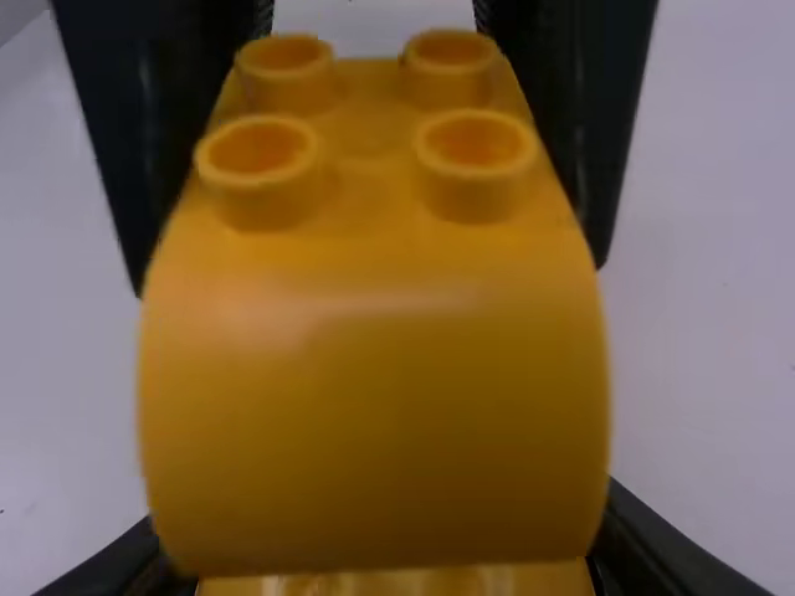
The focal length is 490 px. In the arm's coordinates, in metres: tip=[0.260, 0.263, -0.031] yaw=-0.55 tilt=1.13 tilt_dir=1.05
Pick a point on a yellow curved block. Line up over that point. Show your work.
Yellow curved block: at (374, 421)
Spot straight below the gripper: (402, 482)
Offset right in the picture: about 0.001 m
Offset up in the picture: about -0.017 m (measured in the arm's xy plane; from this camera angle, the point appears above the landing spot)
Picture right, in the arm's axes = (cos(yaw), sin(yaw)) = (cos(-0.55), sin(-0.55)) = (0.853, -0.523)
Picture up, in the arm's axes = (-sin(yaw), cos(yaw)) = (0.523, 0.853)
Move = offset right * picture right + offset up * picture up = 0.001 * (0.853, -0.523) + (-0.017) * (0.523, 0.853) = (-0.008, -0.015) m
New position = tip + move = (0.260, 0.263) + (-0.008, -0.015) = (0.252, 0.248) m
Length of the move = sqrt((-0.008)^2 + (-0.015)^2) = 0.017 m
Lined up to begin with (within 0.02 m)? 0.017 < 0.02, so yes
